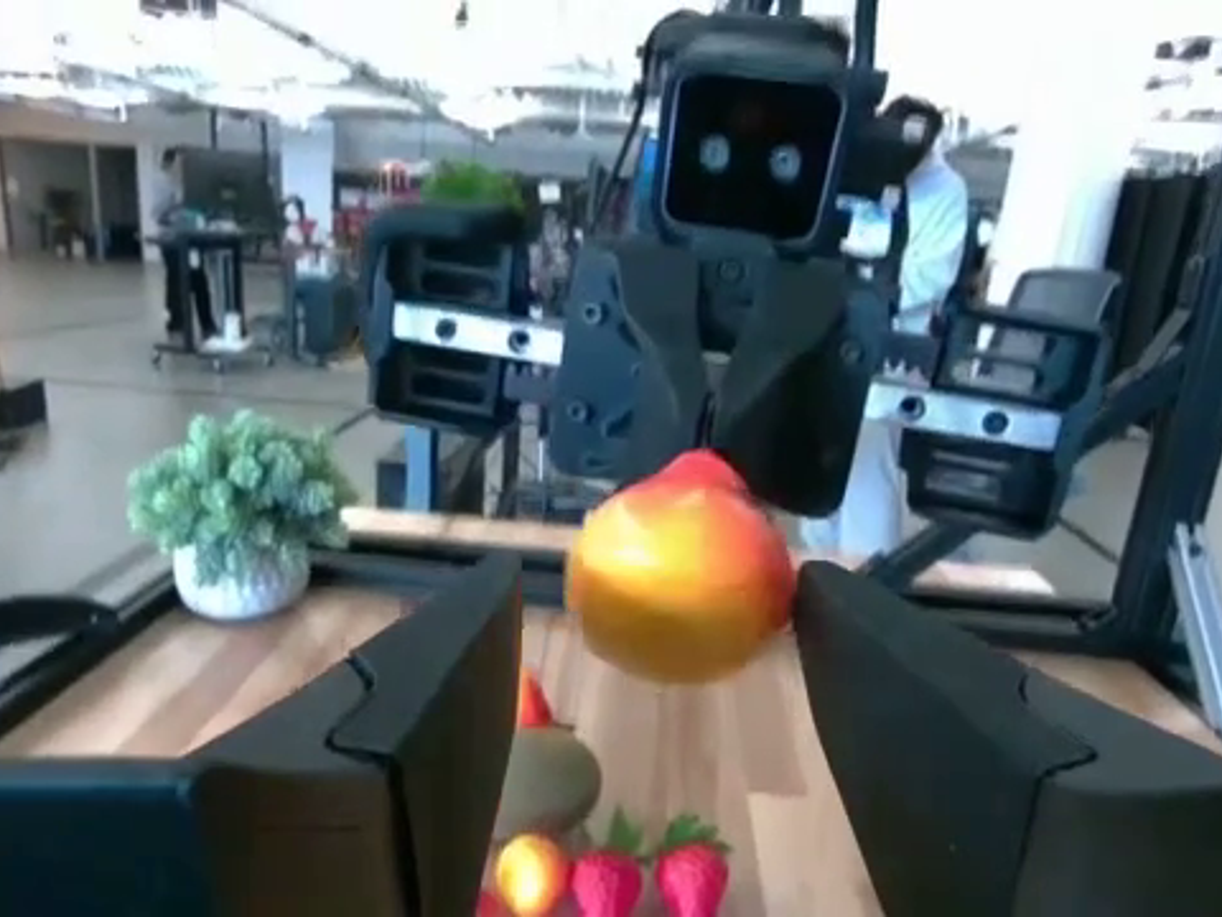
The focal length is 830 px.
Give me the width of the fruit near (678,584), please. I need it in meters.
~0.031 meters

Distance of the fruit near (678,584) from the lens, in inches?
~4.3 inches

